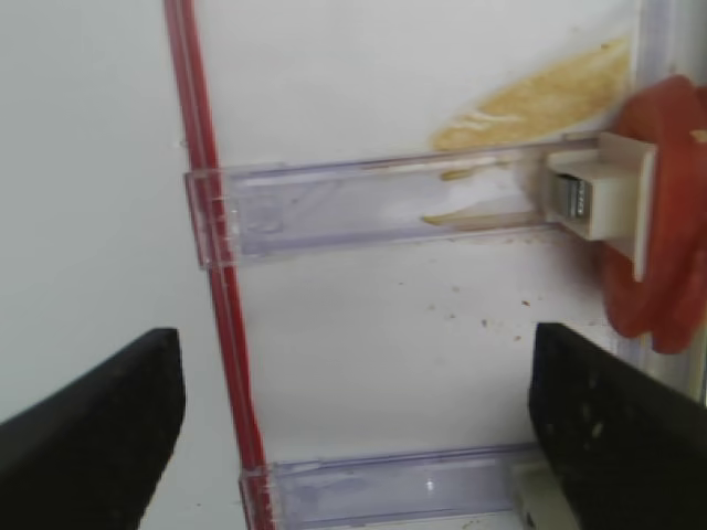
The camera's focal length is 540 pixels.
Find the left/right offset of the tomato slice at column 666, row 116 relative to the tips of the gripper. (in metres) It's 0.092 metres to the right.
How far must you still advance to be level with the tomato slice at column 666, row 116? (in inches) Around 2.4 inches forward.
